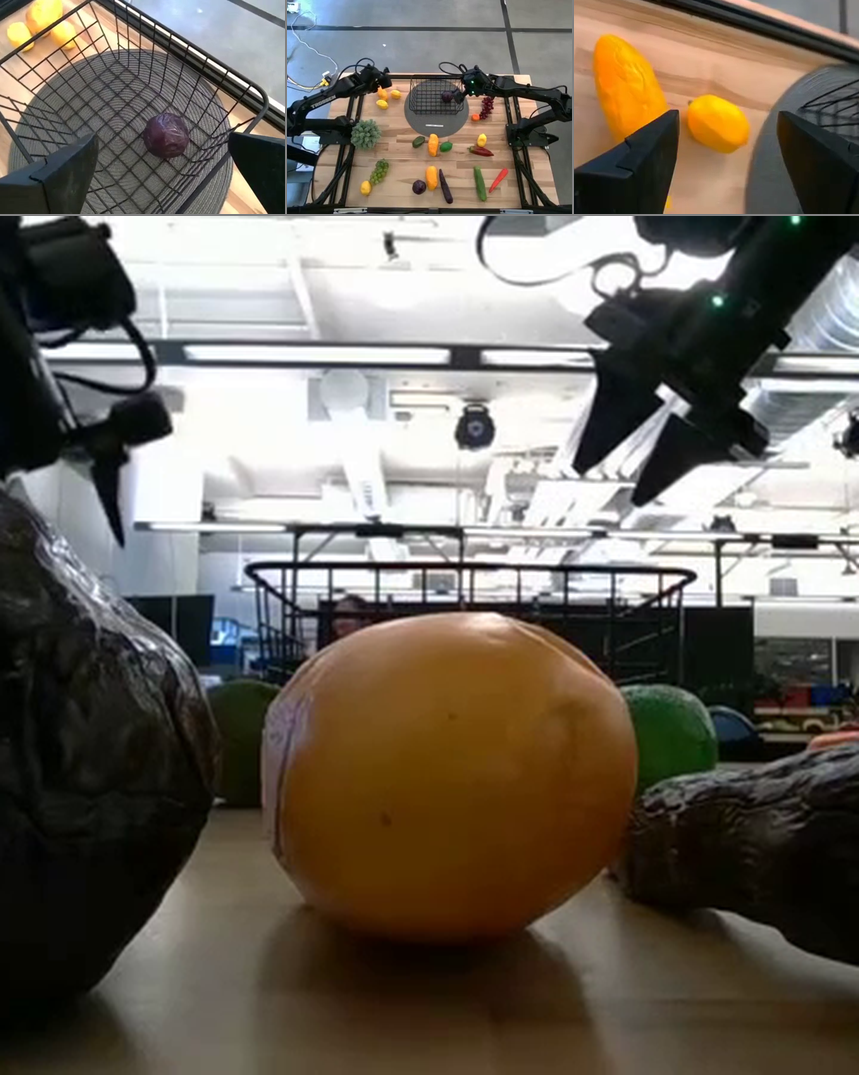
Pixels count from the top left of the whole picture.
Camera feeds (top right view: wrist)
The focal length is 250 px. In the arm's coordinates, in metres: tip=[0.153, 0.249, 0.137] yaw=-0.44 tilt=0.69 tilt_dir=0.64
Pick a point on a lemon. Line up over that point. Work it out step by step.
Lemon: at (718, 123)
Where the gripper would land: (667, 133)
Offset right in the picture ≈ 0.039 m
Offset up in the picture ≈ 0.008 m
Picture right, in the arm's axes = (cos(yaw), sin(yaw)) = (cos(-0.44), sin(-0.44)) = (0.905, -0.426)
Picture up, in the arm's axes = (-sin(yaw), cos(yaw)) = (0.426, 0.905)
Move = offset right × picture right + offset up × picture up = 0.039 × (0.905, -0.426) + 0.008 × (0.426, 0.905) = (0.039, -0.009) m
Goal = tip + move = (0.153, 0.249) + (0.039, -0.009) = (0.192, 0.240) m
Distance to move = √(0.039² + (-0.009)²) = 0.040 m
Already lined up (within 0.02 m)? 0.040 ≥ 0.02, so no
